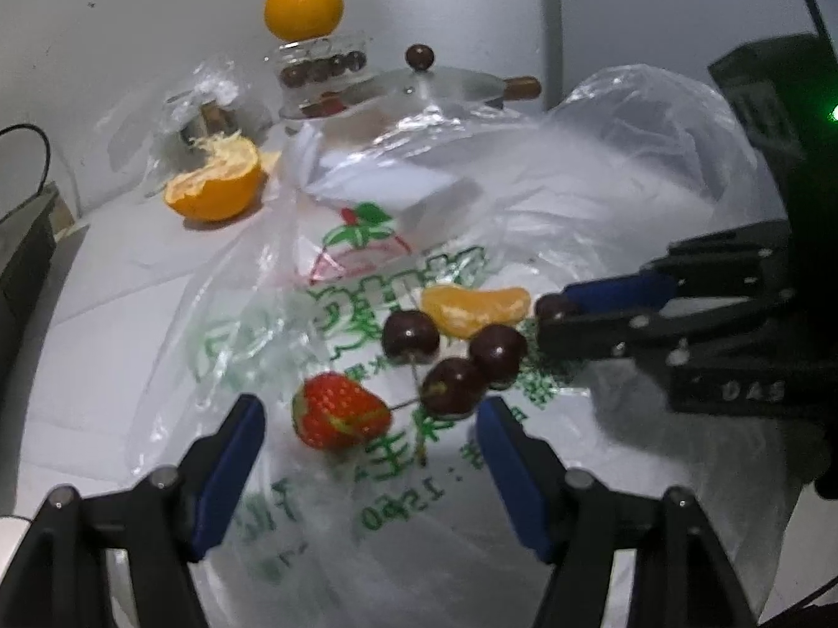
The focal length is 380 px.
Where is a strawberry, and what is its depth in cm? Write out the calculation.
Pixel: (340, 418)
Edge pixels: (294, 424), (377, 397)
Span in pixels = √((377 - 294)² + (424 - 397)²) = 87 px
Physical span ≈ 3.5 cm
Depth = focal length × physical span / span in pixels = 380 × 3.5 / 87 = 15.3 cm
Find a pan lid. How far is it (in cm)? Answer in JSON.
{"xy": [446, 86], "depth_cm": 32.8}
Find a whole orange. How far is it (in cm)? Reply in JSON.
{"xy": [303, 8], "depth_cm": 32.2}
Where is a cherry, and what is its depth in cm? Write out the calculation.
Pixel: (451, 386)
Edge pixels: (429, 415), (474, 365)
Span in pixels = √((474 - 429)² + (415 - 365)²) = 67 px
Physical span ≈ 2.8 cm
Depth = focal length × physical span / span in pixels = 380 × 2.8 / 67 = 15.9 cm
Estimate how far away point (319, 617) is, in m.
0.106
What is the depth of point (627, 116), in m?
0.140
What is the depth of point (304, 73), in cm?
39.5
